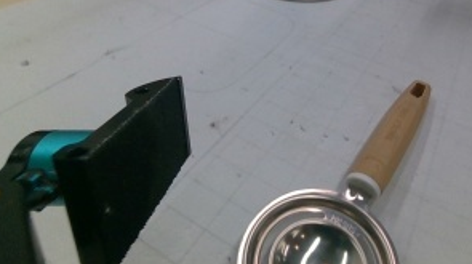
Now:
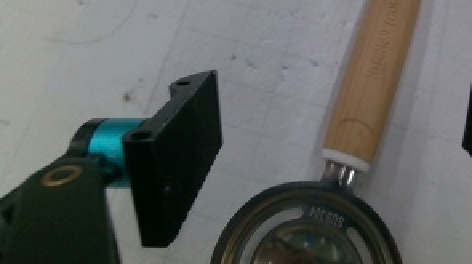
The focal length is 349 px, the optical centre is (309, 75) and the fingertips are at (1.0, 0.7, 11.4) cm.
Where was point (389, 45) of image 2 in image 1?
[400, 127]
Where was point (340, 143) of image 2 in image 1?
[362, 169]
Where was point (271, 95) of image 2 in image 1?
[312, 148]
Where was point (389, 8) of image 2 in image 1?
[401, 110]
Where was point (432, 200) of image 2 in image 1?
[426, 245]
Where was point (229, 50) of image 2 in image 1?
[290, 117]
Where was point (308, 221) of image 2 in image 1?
[327, 225]
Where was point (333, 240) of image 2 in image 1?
[346, 247]
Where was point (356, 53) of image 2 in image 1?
[377, 128]
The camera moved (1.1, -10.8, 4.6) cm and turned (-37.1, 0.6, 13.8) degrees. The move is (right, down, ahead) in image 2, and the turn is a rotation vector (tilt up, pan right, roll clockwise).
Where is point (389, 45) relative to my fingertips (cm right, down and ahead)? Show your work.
Match in image 1: (400, 127)
Lens distortion: small
With the camera's turn undone = (400, 127) rotated by (37.1, -0.6, -13.8) degrees = (390, -141)
Disparity in y = -141 - 45 = -186 px
Pixels from centre = -141 - 75 = -216 px
Depth = (focal length × move down - pixels from centre × move ahead) / disparity = (349 × (-10.8) - (-216) × 4.6) / (-186) = (-3769.2 - (-993.6)) / (-186) = -2775.6 / (-186) = 14.9 cm
Right of the camera = (x - centre x) × depth / focal length = (389 - 309) × 14.9 / 349 = 3.4 cm
Down from the camera = (y - centre y) × depth / focal length = (45 - 75) × 14.9 / 349 = -1.3 cm
Offset = (right, down, depth) - fingertips = (3.4, -1.3, 14.9) - (1.0, 0.7, 11.4) = (2.4, -2.0, 3.5) cm
Between the fingers? no
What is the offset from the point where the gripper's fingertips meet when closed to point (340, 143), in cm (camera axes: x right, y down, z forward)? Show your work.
Match in image 1: (362, 169)
Lens distortion: small
With the camera's turn undone = (362, 169) rotated by (37.1, -0.6, -13.8) degrees = (354, -80)
Disparity in y = -80 - 143 = -223 px
Pixels from centre = -80 - 75 = -155 px
Depth = (focal length × move down - pixels from centre × move ahead) / disparity = (349 × (-10.8) - (-155) × 4.6) / (-223) = (-3769.2 - (-713)) / (-223) = -3056.2 / (-223) = 13.7 cm
Right of the camera = (x - centre x) × depth / focal length = (340 - 309) × 13.7 / 349 = 1.2 cm
Down from the camera = (y - centre y) × depth / focal length = (143 - 75) × 13.7 / 349 = 2.7 cm
Offset = (right, down, depth) - fingertips = (1.2, 2.7, 13.7) - (1.0, 0.7, 11.4) = (0.2, 2.0, 2.3) cm
Between the fingers? no
